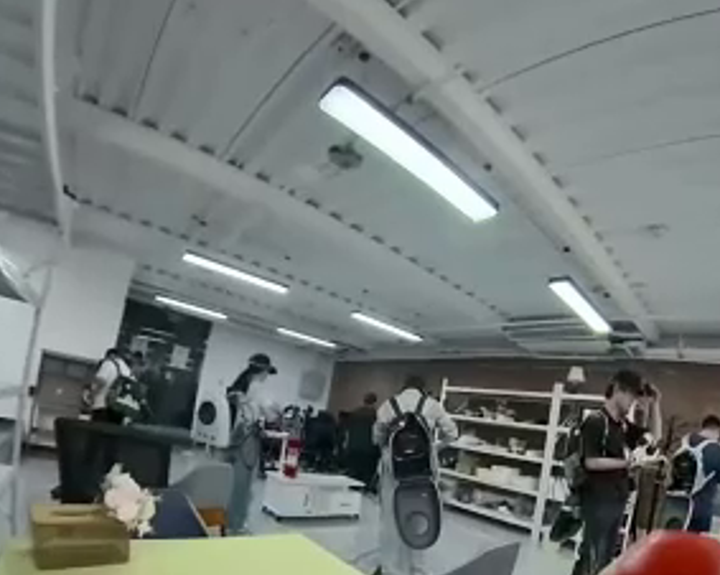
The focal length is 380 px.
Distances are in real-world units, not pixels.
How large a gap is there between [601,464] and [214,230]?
457.4cm

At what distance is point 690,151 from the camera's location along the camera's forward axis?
5.669 ft

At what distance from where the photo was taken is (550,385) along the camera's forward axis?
4679 millimetres

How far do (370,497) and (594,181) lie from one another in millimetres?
4710

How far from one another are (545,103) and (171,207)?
3.766 m

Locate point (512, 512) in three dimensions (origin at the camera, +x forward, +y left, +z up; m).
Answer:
(4.160, -1.920, -2.923)

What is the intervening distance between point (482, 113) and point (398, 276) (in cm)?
268.2

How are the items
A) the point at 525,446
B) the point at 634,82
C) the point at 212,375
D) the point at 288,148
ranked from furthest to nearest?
1. the point at 212,375
2. the point at 525,446
3. the point at 288,148
4. the point at 634,82

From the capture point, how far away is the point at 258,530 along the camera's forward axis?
10.170 feet

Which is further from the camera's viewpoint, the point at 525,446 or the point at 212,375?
the point at 212,375

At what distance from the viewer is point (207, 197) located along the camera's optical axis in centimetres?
396.5

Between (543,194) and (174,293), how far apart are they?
212.18 inches

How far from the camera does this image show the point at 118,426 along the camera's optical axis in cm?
140.8

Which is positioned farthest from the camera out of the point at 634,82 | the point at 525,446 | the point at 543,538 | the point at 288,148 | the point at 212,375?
the point at 212,375

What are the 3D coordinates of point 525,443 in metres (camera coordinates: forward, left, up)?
(4.531, -2.186, -2.056)

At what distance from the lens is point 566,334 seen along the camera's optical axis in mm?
4515

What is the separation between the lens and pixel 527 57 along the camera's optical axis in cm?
174.2

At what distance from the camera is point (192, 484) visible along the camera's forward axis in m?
1.873

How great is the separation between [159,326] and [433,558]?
5.092 meters

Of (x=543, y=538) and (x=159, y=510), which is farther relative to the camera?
(x=543, y=538)

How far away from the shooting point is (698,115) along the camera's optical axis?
152.3cm

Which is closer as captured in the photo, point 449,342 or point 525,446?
point 525,446

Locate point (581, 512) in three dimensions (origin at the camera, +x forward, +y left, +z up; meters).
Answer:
(1.791, -1.320, -1.341)
